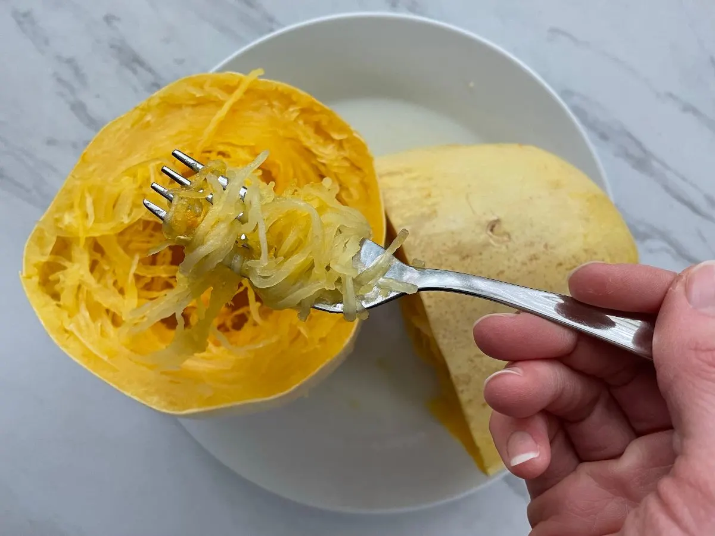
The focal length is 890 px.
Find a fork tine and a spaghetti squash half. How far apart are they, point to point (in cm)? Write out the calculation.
Fork tine: at (195, 165), depth ≈ 30.5 cm
Spaghetti squash half: at (121, 240), depth ≈ 34.8 cm
Gap across the image ≈ 4.4 cm
Depth gap = 34.8 - 30.5 = 4.3 cm
Total distance = sqrt(gap across the image^2 + depth gap^2) = sqrt(4.4^2 + 4.3^2) = 6.2 cm
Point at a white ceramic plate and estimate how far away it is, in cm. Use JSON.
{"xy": [382, 371], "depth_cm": 41.8}
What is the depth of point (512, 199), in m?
0.367
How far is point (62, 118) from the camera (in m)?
0.432
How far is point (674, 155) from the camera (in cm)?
43.9
